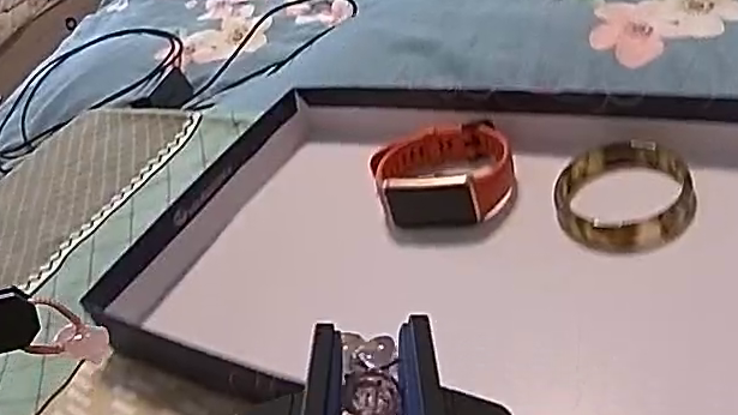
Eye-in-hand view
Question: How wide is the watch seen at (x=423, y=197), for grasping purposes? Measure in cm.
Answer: 6

